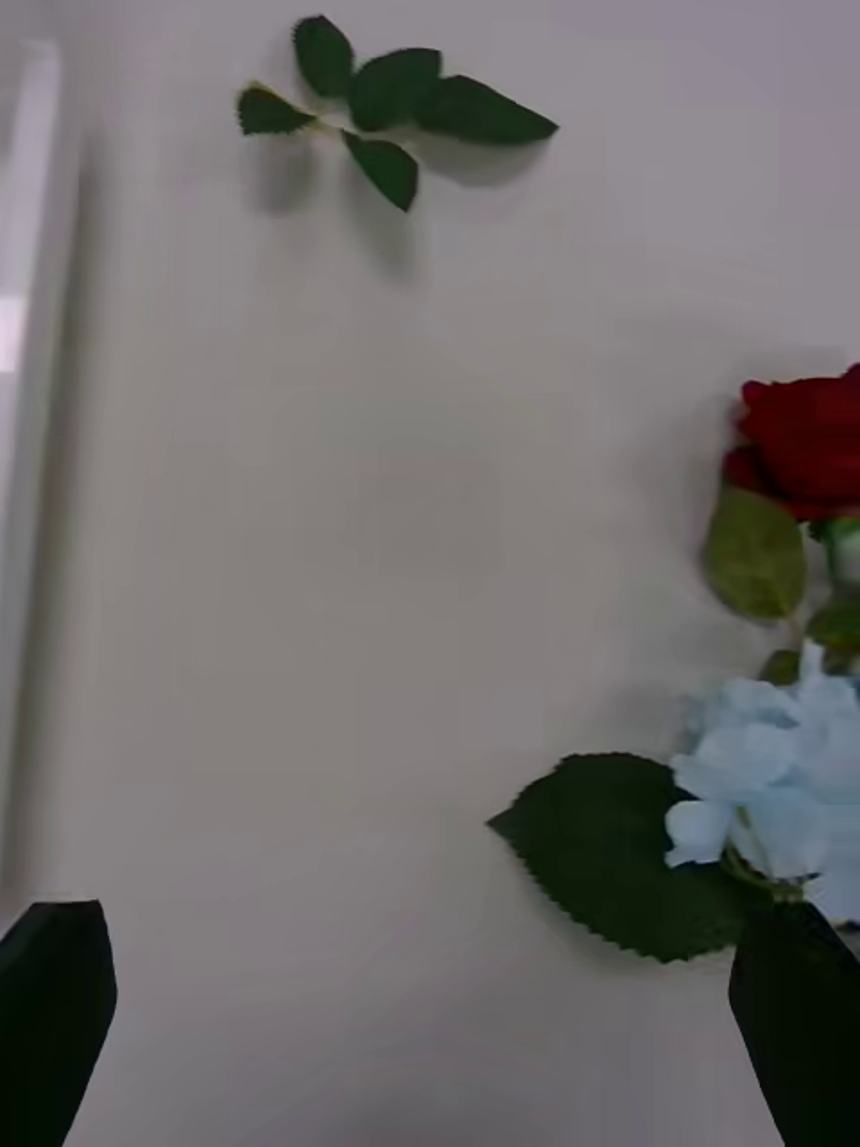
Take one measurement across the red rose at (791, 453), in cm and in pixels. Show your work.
Actual span ~ 5.8 cm
Endpoints: (791, 382), (791, 511)
Span in pixels = 511 - 382 = 129 px
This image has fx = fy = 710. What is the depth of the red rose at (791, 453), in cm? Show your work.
Distance from the camera = focal length * actual span / span in pixels = 710 * 5.8 / 129 = 31.9 cm
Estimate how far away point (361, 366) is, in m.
0.299
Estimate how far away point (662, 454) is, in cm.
33.4
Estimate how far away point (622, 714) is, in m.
0.312
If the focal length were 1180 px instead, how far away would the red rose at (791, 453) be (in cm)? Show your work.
Distance from the camera = focal length * actual span / span in pixels = 1180 * 5.8 / 129 = 53.1 cm
